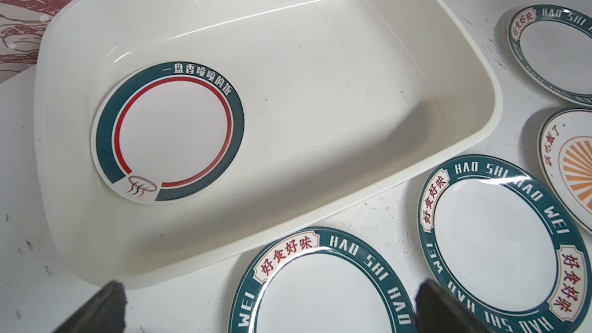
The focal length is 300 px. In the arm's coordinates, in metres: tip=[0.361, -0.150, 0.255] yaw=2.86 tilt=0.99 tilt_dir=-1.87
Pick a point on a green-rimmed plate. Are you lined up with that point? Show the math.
Green-rimmed plate: at (502, 244)
Going straight down, the gripper lands at: (263, 303)
Error right in the image ≈ 0.267 m
Error up in the image ≈ 0.049 m
Image right, in the arm's axes = (cos(yaw), sin(yaw)) = (cos(2.86), sin(2.86)) = (-0.961, 0.278)
Image up, in the arm's axes = (-sin(yaw), cos(yaw)) = (-0.278, -0.961)
Move = error right × image right + error up × image up = 0.267 × (-0.961, 0.278) + 0.049 × (-0.278, -0.961) = (-0.270, 0.027) m
New position = tip + move = (0.361, -0.150) + (-0.270, 0.027) = (0.091, -0.123) m
Length of the move = √((-0.270)² + 0.027²) = 0.271 m
Lined up (within 0.02 m)? 0.271 ≥ 0.02, so no
